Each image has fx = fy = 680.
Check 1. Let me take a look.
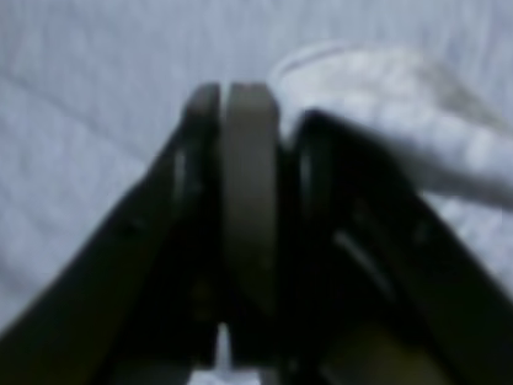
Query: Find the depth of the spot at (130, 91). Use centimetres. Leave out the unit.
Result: 30.7
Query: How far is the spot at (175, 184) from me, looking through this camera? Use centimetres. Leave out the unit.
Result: 9.5
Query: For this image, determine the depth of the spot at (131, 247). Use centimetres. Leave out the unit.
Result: 8.4
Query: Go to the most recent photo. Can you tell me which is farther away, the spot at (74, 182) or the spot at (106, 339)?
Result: spot at (74, 182)
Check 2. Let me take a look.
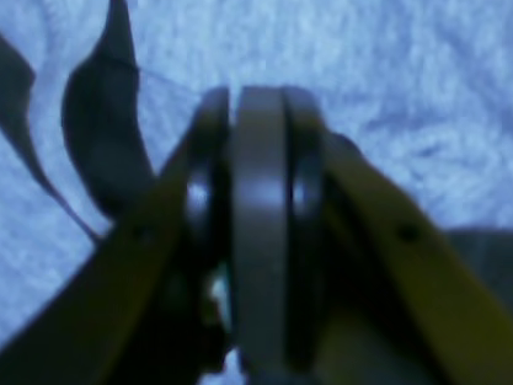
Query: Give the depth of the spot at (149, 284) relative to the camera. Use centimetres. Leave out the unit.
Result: 7.7
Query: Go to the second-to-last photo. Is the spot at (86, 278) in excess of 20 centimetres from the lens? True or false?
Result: False.
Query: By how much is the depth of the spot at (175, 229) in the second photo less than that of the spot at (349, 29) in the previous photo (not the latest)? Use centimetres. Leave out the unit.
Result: 17.1
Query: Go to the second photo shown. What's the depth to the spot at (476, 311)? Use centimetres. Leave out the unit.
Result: 7.2
